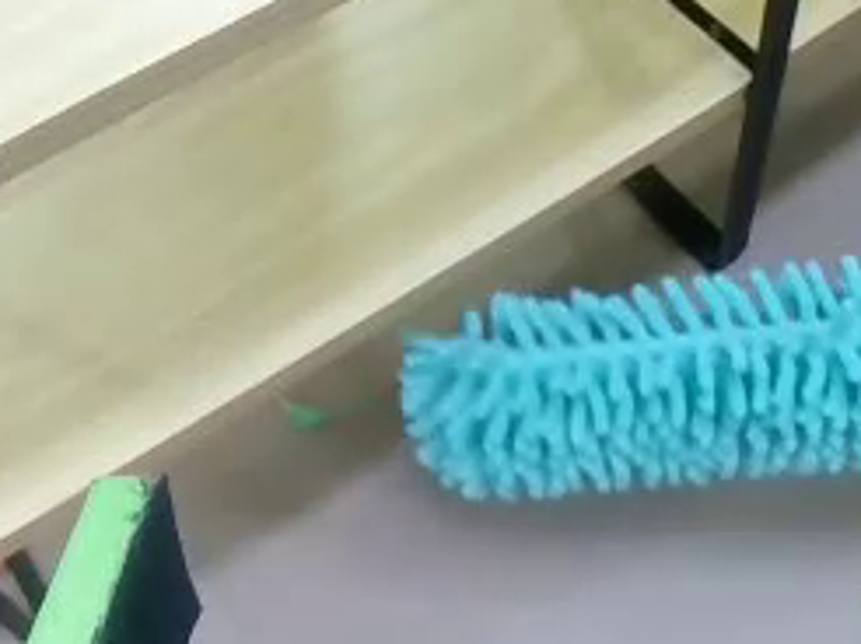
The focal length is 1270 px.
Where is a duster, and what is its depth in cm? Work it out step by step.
Pixel: (726, 372)
Endpoints: (775, 271), (796, 476)
Apparent span = sqrt((796 - 775)**2 + (476 - 271)**2) = 206 px
Real span ~ 9.0 cm
Distance = focal length * real span / apparent span = 1270 * 9.0 / 206 = 55.5 cm
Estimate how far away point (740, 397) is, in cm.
51.3
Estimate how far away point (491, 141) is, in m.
0.56
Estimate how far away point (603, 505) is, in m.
0.62
